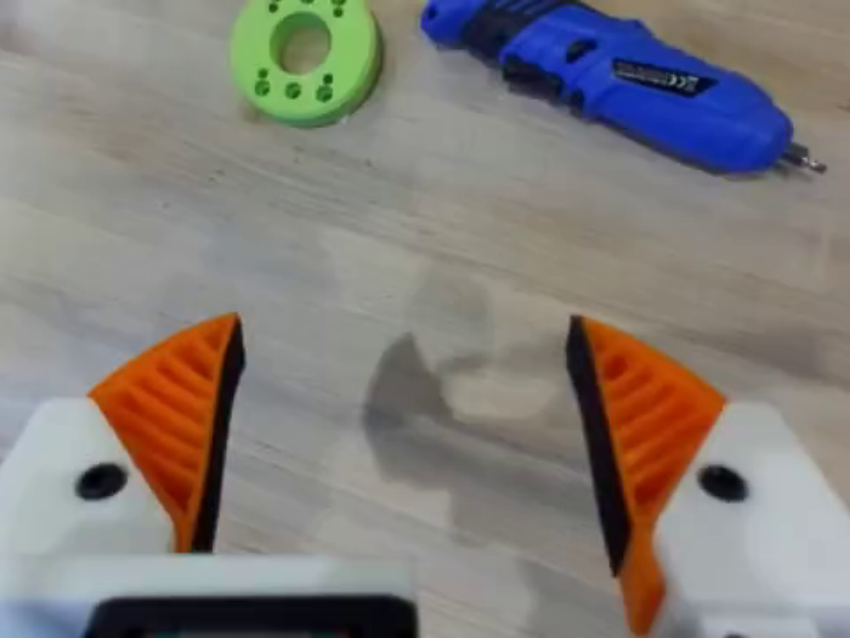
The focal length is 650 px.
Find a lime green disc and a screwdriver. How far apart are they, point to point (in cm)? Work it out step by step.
Lime green disc: at (309, 100), depth ≈ 37.6 cm
Screwdriver: at (583, 59), depth ≈ 33.7 cm
Difference in the image plane ≈ 14.9 cm
Depth difference = 37.6 − 33.7 = 3.9 cm
Straight-line distance = √(difference in the image plane² + depth difference²) = √(14.9² + 3.9²) = 15.4 cm
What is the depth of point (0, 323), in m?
0.420
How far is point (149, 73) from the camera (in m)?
0.414
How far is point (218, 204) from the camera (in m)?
0.403
